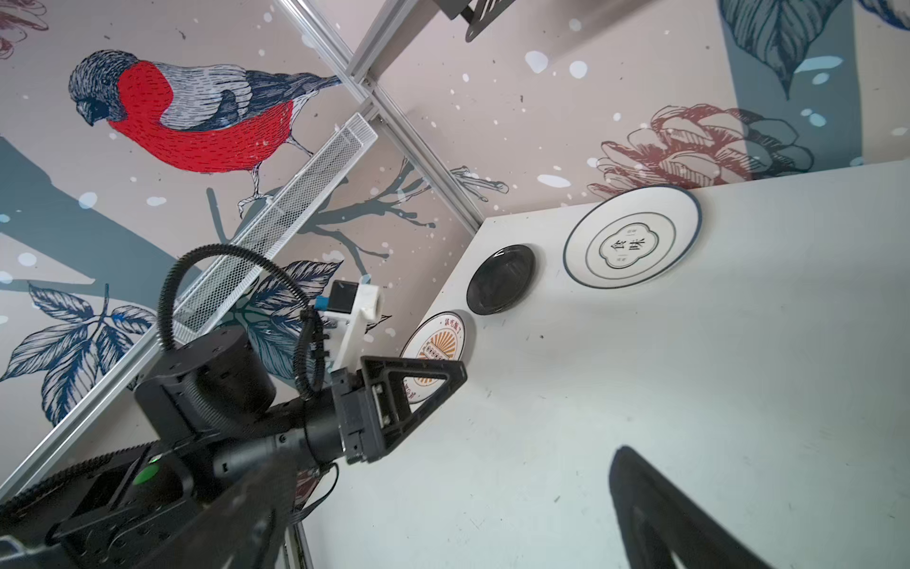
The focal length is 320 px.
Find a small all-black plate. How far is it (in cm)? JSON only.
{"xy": [500, 281], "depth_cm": 60.0}
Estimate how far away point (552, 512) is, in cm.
32.2
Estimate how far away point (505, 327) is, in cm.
52.8
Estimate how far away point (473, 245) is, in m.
0.768
